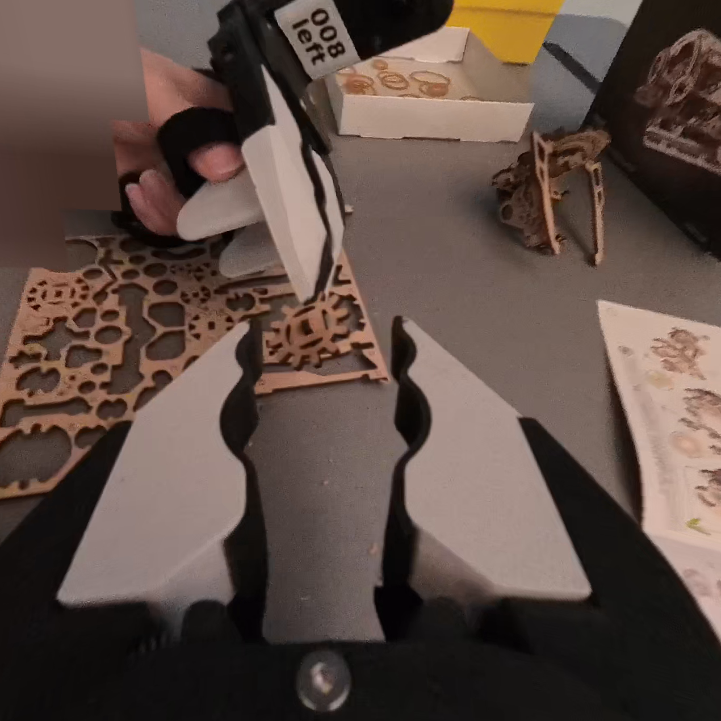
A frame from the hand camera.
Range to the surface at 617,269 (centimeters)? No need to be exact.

33

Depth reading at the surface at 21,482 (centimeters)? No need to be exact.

17

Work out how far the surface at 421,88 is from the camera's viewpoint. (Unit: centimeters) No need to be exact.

47

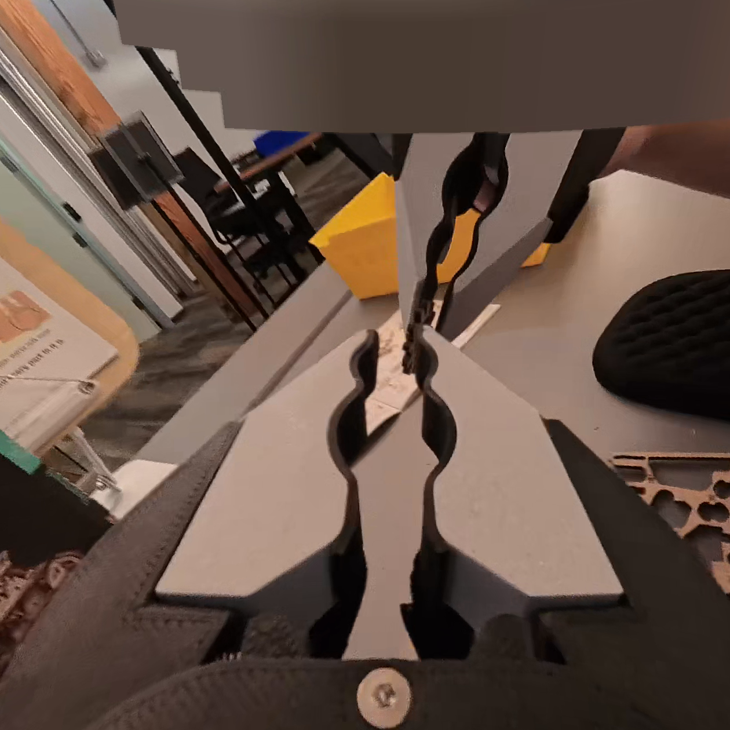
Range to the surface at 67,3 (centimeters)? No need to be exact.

445

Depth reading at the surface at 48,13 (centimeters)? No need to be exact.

436

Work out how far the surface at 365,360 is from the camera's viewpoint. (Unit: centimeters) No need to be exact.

12

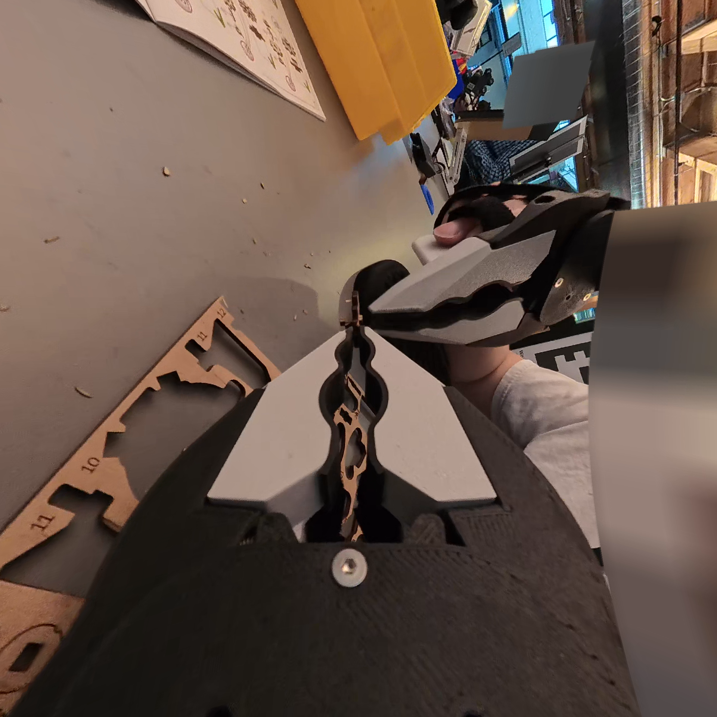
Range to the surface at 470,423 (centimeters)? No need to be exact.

8

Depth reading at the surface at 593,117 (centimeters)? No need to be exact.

453

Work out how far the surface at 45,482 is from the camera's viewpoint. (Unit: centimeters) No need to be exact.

7

